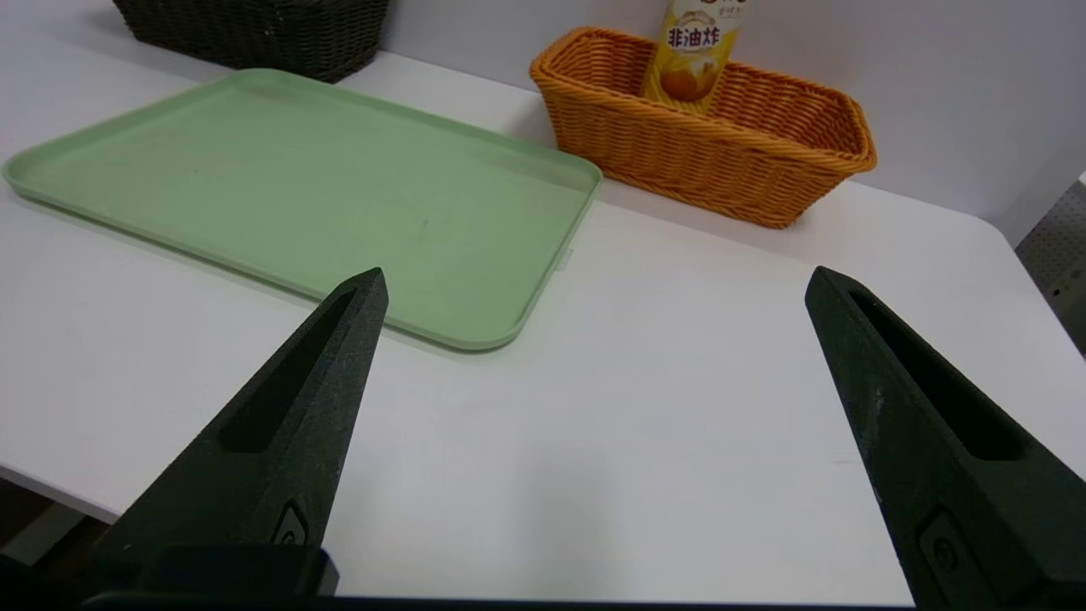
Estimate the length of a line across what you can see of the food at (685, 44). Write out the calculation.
True span ≈ 5.7 cm
Edge pixels: (662, 37), (726, 58)
Span in pixels = √((726 - 662)² + (58 - 37)²) = 67 px
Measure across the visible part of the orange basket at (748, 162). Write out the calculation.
True span ≈ 25.7 cm
Edge pixels: (537, 85), (856, 172)
Span in pixels = √((856 - 537)² + (172 - 85)²) = 331 px
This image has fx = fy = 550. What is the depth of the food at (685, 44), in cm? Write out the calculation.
Distance from the camera = focal length × true span / span in pixels = 550 × 5.7 / 67 = 46.8 cm
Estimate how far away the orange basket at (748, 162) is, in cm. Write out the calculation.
Distance from the camera = focal length × true span / span in pixels = 550 × 25.7 / 331 = 42.7 cm
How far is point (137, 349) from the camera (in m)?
0.295
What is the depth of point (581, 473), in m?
0.278
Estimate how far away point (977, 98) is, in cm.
52.1
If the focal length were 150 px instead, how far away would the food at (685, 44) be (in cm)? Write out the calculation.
Distance from the camera = focal length × true span / span in pixels = 150 × 5.7 / 67 = 12.8 cm
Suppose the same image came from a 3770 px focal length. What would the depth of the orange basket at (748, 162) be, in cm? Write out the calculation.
Distance from the camera = focal length × true span / span in pixels = 3770 × 25.7 / 331 = 292.7 cm
